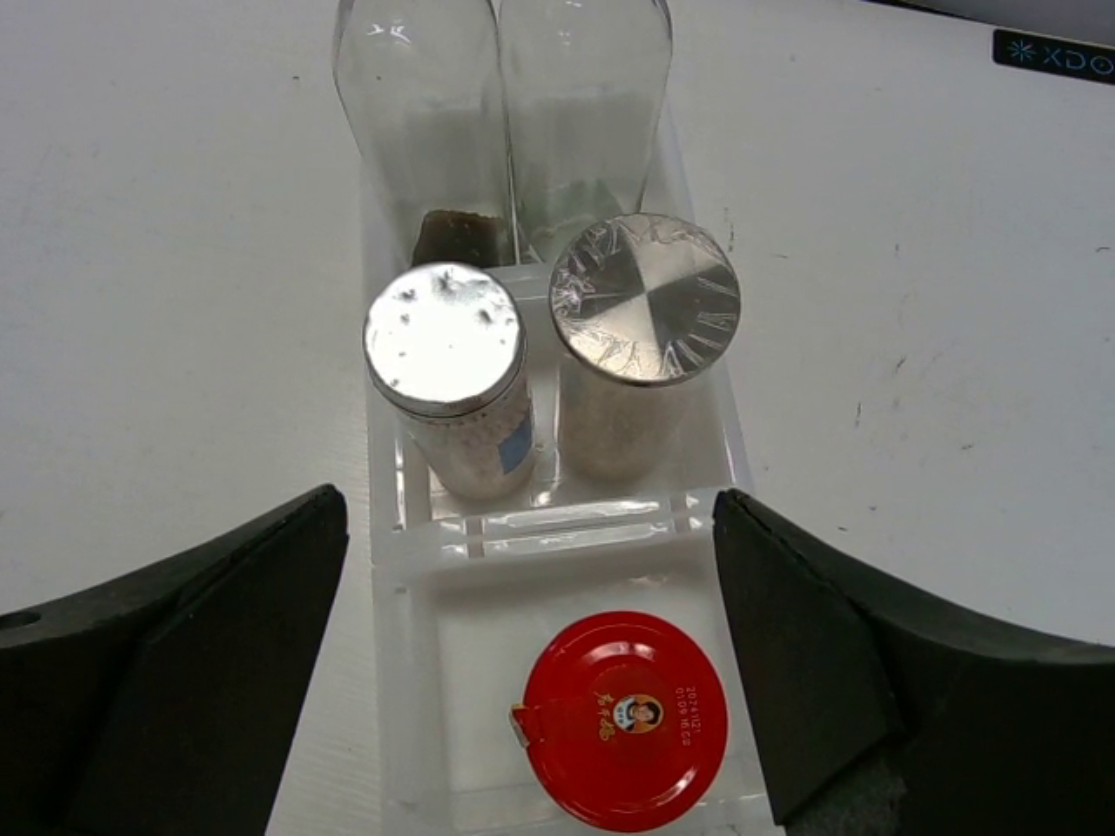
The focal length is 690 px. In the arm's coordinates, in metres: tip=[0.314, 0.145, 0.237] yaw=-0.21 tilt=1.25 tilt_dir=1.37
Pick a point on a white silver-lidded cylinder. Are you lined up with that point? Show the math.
White silver-lidded cylinder: at (443, 330)
Where the gripper would land, going straight down: (547, 611)
Gap right in the image: about -0.036 m
Gap up in the image: about 0.082 m
Image right, in the arm's axes = (cos(yaw), sin(yaw)) = (cos(-0.21), sin(-0.21)) = (0.978, -0.208)
Image up, in the arm's axes = (-sin(yaw), cos(yaw)) = (0.208, 0.978)
Move = gap right * image right + gap up * image up = -0.036 * (0.978, -0.208) + 0.082 * (0.208, 0.978) = (-0.018, 0.088) m
Goal = tip + move = (0.314, 0.145) + (-0.018, 0.088) = (0.296, 0.233) m
Length of the move = sqrt((-0.018)^2 + 0.088^2) = 0.090 m
Lined up (within 0.02 m)? 0.090 >= 0.02, so no
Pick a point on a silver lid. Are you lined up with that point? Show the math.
Silver lid: at (645, 288)
Where the gripper would land, going straight down: (547, 611)
Gap right in the image: about 0.037 m
Gap up in the image: about 0.096 m
Image right, in the arm's axes = (cos(yaw), sin(yaw)) = (cos(-0.21), sin(-0.21)) = (0.978, -0.208)
Image up, in the arm's axes = (-sin(yaw), cos(yaw)) = (0.208, 0.978)
Move = gap right * image right + gap up * image up = 0.037 * (0.978, -0.208) + 0.096 * (0.208, 0.978) = (0.056, 0.086) m
Goal = tip + move = (0.314, 0.145) + (0.056, 0.086) = (0.370, 0.231) m
Length of the move = sqrt(0.056^2 + 0.086^2) = 0.103 m
Lined up (within 0.02 m)? 0.103 >= 0.02, so no
